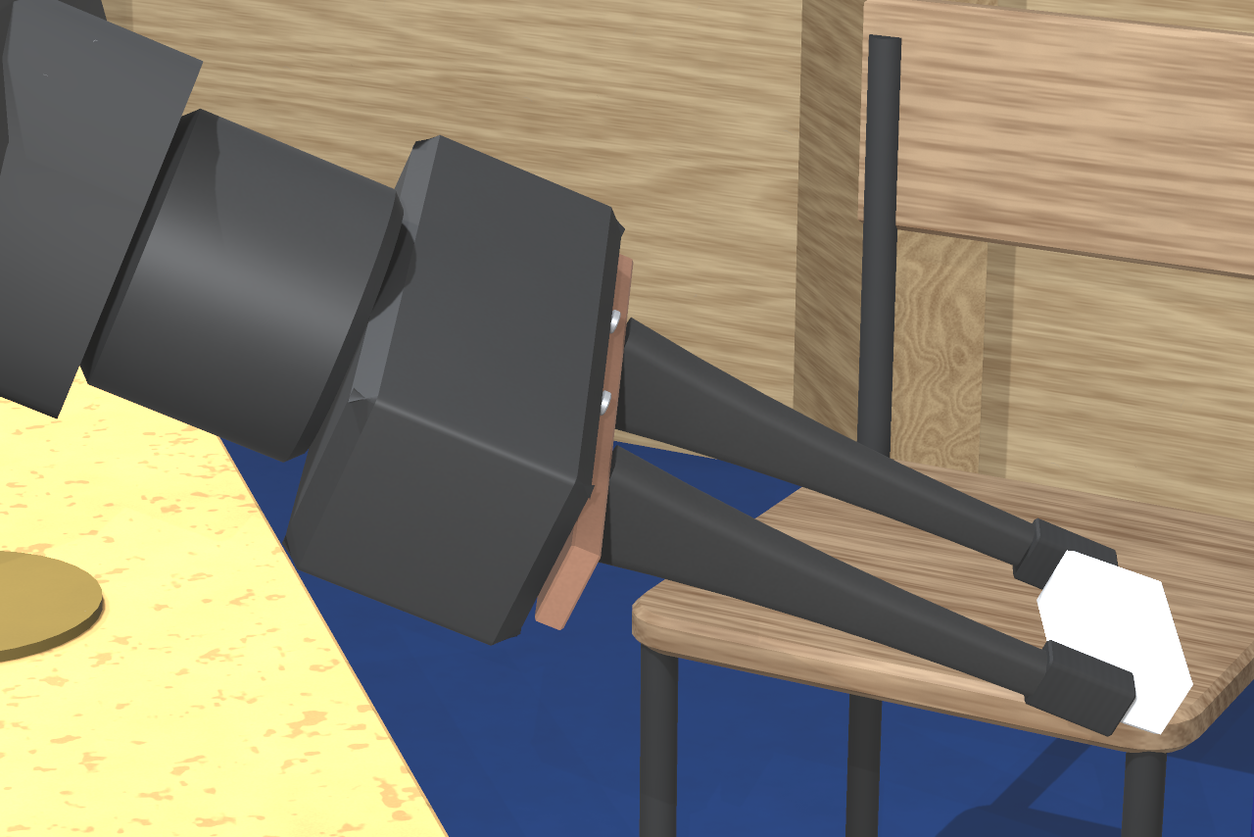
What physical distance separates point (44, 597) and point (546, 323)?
51.5 cm

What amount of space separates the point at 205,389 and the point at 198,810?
362 millimetres

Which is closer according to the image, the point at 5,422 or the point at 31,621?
the point at 31,621

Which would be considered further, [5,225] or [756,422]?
[756,422]

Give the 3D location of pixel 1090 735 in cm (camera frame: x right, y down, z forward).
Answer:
(31.9, 21.8, 228.1)

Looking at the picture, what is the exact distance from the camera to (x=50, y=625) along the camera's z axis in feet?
3.647

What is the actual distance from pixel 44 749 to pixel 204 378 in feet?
1.339

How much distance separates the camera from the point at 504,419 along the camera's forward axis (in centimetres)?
62.5

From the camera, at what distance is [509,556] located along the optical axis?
62.8 centimetres

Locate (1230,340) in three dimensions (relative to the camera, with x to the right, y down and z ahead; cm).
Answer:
(69.3, -8.9, 380.2)

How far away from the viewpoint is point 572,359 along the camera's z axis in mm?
655

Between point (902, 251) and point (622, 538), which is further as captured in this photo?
point (902, 251)

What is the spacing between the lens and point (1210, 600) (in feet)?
8.097

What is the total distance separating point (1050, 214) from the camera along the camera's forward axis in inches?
103.32

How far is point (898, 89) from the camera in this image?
104.56 inches

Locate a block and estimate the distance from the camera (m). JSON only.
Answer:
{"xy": [1120, 631], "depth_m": 0.687}

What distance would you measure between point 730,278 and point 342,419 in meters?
3.486

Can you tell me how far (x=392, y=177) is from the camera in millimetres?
4297
